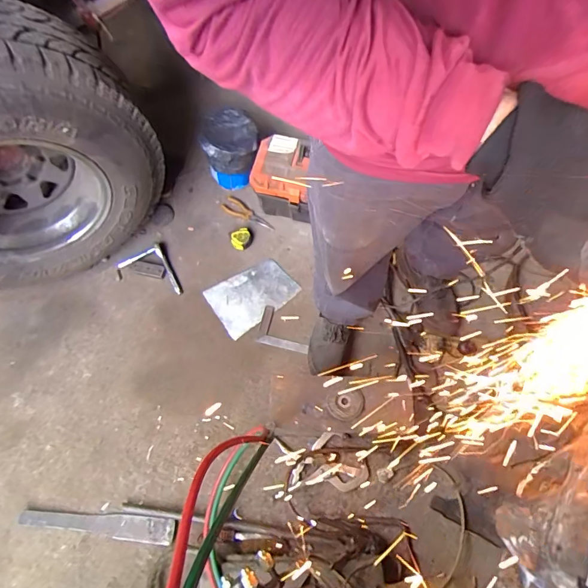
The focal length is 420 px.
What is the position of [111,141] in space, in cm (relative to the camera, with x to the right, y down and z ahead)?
(-44.8, -37.4, 102.3)

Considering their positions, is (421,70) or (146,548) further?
(146,548)

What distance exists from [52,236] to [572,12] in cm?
130.9

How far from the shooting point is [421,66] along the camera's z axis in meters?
0.26

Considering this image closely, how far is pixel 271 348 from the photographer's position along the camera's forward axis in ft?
4.14

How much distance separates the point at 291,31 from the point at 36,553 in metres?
1.37

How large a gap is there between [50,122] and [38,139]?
0.182 ft

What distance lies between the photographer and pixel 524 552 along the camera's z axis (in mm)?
309

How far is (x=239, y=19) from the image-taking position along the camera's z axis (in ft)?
0.92

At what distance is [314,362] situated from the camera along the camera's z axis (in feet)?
3.98

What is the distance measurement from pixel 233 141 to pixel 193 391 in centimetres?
79.6

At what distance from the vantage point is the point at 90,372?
4.003ft

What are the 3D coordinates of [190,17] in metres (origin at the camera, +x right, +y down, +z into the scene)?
(-0.074, -0.197, 0.298)

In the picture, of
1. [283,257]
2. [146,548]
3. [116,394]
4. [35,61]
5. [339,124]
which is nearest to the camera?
[339,124]

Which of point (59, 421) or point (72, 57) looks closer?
point (72, 57)

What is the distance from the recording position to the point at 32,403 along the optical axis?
1181 mm

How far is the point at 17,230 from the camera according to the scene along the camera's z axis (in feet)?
3.94

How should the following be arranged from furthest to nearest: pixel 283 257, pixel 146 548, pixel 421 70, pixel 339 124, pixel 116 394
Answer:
pixel 283 257, pixel 116 394, pixel 146 548, pixel 339 124, pixel 421 70

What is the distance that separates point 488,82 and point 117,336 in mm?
1251

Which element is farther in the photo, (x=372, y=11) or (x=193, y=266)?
(x=193, y=266)

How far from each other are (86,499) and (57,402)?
0.28 meters

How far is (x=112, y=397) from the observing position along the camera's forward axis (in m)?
1.20

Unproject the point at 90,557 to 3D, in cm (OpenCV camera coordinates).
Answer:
(-51.3, 66.6, 105.6)
